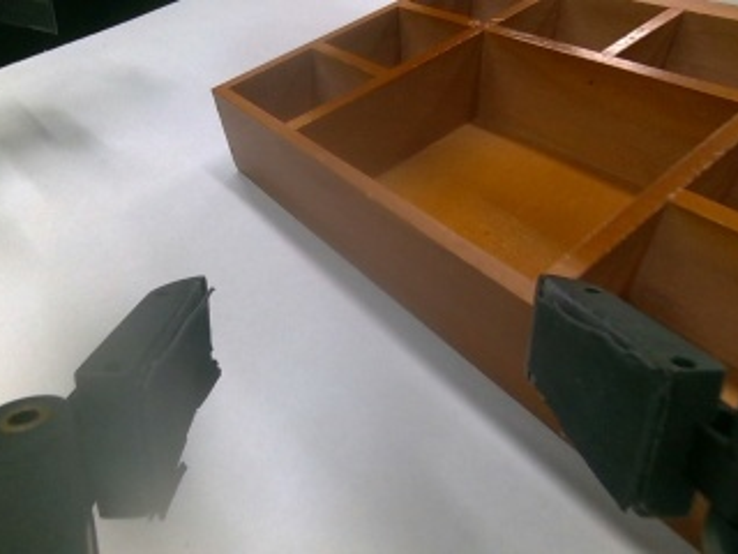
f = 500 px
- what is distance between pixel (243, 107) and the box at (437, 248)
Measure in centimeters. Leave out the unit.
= 13
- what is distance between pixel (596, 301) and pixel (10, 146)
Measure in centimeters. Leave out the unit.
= 40
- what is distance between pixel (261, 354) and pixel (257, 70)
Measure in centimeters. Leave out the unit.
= 15
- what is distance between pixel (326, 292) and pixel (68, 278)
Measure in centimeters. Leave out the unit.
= 13
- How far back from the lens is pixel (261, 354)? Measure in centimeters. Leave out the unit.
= 20
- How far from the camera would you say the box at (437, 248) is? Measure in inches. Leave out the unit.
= 6
